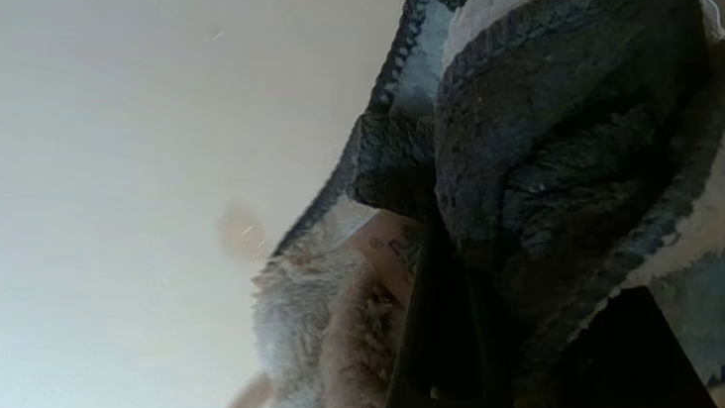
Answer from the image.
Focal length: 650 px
distance camera the counter at (69, 163)
Reply in plain English.

Estimated at 18.6 cm.

What's the depth of the point at (129, 30) in this frame? Reply in plain English.

The camera is 17.7 cm from the point at (129, 30).

What is the distance between the camera and the point at (73, 379)? Reply in plain English.

Depth: 19.4 cm.

